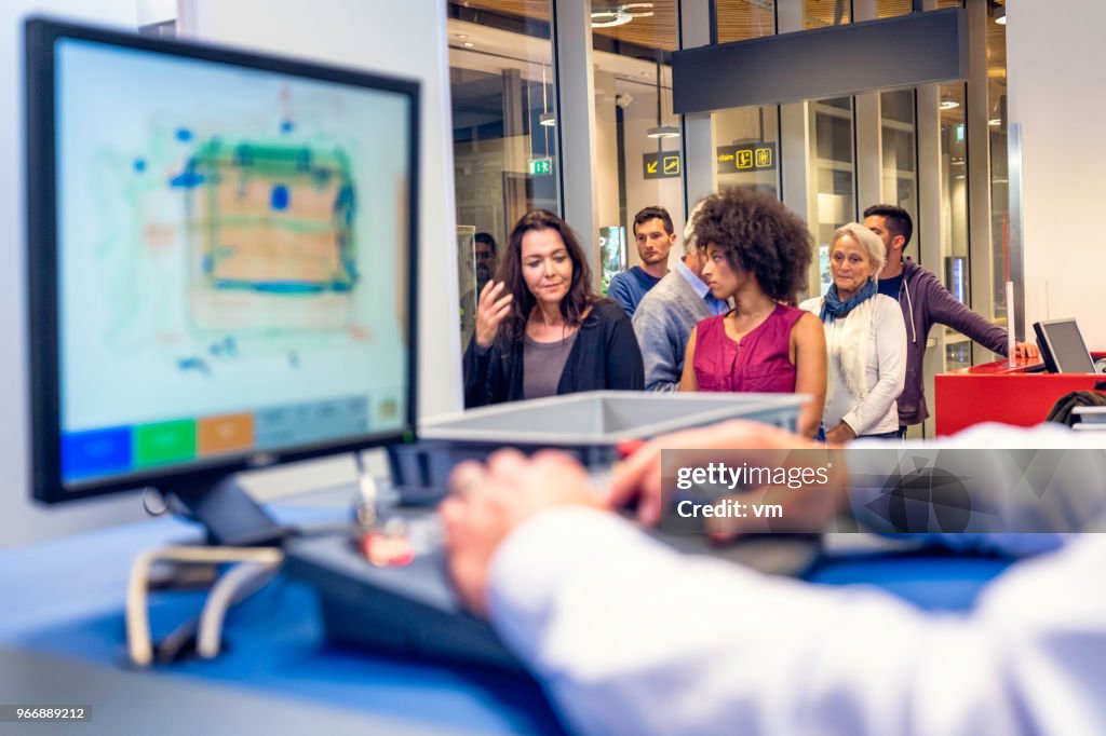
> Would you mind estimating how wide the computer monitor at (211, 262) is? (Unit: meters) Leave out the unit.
0.37
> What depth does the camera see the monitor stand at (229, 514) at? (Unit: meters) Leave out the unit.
1.34
